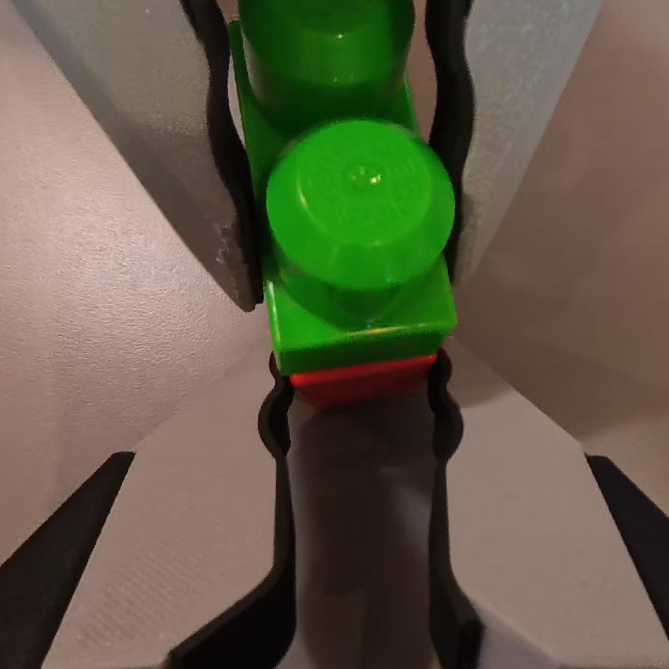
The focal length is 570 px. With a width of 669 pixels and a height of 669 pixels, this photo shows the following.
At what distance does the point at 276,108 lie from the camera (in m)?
0.100

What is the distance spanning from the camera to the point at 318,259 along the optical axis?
83mm

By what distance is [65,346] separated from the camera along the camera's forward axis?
0.166m

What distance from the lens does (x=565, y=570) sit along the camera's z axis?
6.9 centimetres

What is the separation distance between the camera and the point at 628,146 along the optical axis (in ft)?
0.548

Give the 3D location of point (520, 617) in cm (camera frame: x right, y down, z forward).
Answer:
(2.2, 3.4, 6.4)

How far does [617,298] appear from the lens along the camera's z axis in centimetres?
15.7

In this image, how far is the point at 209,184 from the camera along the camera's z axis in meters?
0.085

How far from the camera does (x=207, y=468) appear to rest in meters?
0.089

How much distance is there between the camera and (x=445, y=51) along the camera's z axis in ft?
0.264
